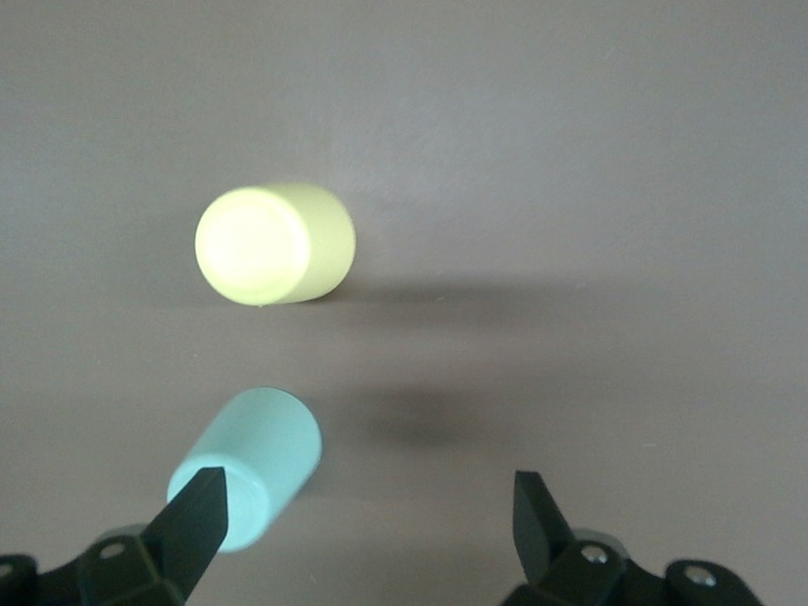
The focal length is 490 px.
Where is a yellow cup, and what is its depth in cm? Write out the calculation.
Location: (275, 243)
Opposite edges: (270, 185), (280, 302)
Size in pixels = √((280 - 270)² + (302 - 185)²) = 117 px
True size ≈ 5.7 cm
Depth = focal length · true size / size in pixels = 490 · 5.7 / 117 = 23.9 cm
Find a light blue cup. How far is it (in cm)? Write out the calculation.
Location: (265, 441)
Opposite edges: (205, 432), (290, 500)
Size in pixels = √((290 - 205)² + (500 - 432)²) = 109 px
True size ≈ 6.3 cm
Depth = focal length · true size / size in pixels = 490 · 6.3 / 109 = 28.3 cm
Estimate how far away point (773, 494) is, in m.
0.324
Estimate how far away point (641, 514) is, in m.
0.332
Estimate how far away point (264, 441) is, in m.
0.277
